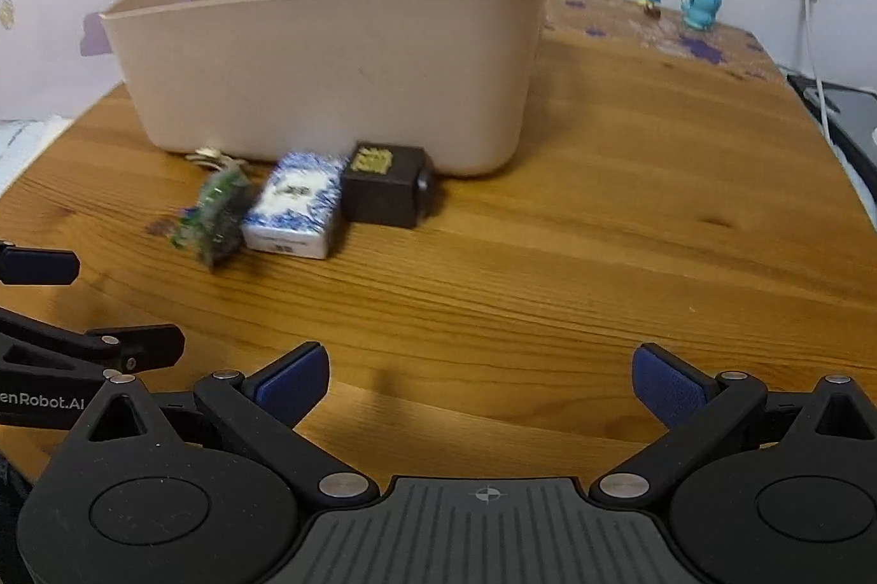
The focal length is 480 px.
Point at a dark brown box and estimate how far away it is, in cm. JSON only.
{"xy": [384, 186], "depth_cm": 23.3}
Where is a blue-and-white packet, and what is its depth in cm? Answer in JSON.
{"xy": [296, 205], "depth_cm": 22.9}
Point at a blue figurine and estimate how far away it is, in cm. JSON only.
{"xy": [703, 3], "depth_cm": 51.5}
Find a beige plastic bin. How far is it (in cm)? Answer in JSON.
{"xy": [338, 58], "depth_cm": 21.3}
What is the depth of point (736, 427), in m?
0.07
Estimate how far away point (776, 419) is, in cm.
7.8
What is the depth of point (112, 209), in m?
0.25
